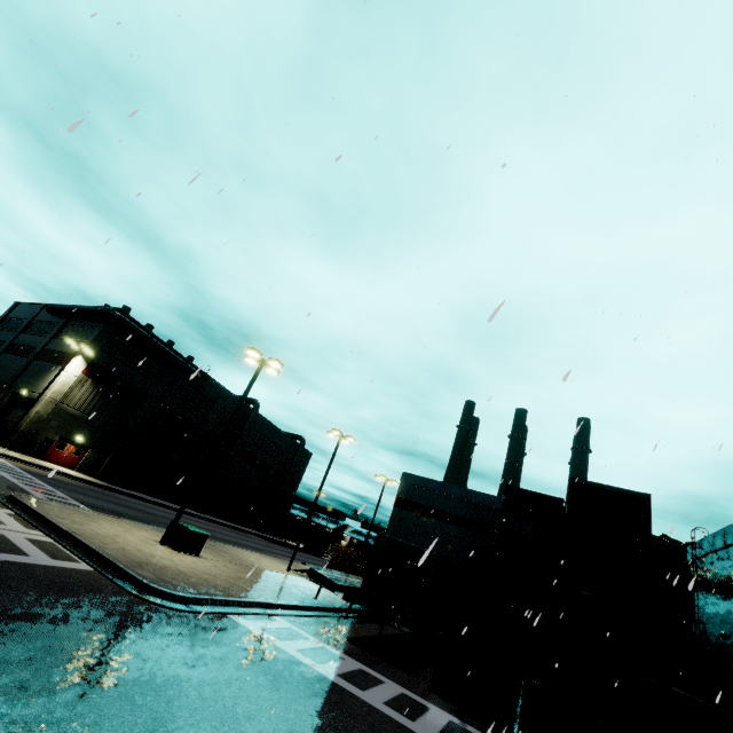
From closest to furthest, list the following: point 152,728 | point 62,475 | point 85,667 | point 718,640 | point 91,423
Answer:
point 152,728
point 85,667
point 718,640
point 62,475
point 91,423

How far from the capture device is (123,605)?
883 cm

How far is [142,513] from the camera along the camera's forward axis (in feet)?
87.0

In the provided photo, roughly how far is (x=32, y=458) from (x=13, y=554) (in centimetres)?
2916

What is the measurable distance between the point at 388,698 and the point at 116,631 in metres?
7.03

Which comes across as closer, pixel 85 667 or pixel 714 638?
pixel 85 667

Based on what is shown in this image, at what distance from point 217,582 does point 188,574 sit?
1126 millimetres

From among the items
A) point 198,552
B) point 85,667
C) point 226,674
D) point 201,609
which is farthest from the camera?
point 198,552

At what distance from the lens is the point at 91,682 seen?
18.1 feet

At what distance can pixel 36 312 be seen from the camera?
43.5 metres

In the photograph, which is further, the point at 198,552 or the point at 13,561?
the point at 198,552

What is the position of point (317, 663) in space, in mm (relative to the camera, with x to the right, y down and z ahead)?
(-1352, 8255, 10180)

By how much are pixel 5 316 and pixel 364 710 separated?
6166 centimetres

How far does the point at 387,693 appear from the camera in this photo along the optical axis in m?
10.1

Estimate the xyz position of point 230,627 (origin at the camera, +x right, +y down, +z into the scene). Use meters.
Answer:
(-3.82, 7.33, 10.31)

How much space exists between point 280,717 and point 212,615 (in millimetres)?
5043

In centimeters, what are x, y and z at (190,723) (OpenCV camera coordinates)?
(-263, 534, 548)

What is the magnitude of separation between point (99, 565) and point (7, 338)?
47.6 metres

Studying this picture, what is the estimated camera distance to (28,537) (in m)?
11.0

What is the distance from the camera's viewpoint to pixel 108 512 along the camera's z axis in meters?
21.1

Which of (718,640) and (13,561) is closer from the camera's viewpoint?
(13,561)

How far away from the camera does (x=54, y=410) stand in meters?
32.7

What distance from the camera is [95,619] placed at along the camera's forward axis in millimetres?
7566
